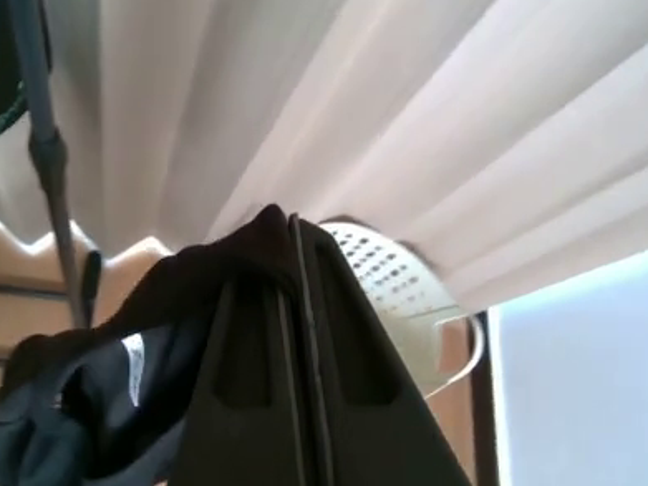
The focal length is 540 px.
Q: Please identify which of pixel [333, 146] and pixel [420, 327] is nearest the camera.
A: pixel [333, 146]
Q: Is pixel [40, 267] located more distant from the camera compared to pixel [234, 37]?
A: yep
Q: the camera and pixel [95, 9] less than 770 mm apart?
A: yep
Q: For this image, determine the depth of pixel [118, 108].
A: 730 mm
Q: Checking: how far is pixel [234, 37] from pixel [333, 146]?
A: 252 mm
Q: how far between pixel [118, 108] and pixel [499, 35]
A: 487 mm
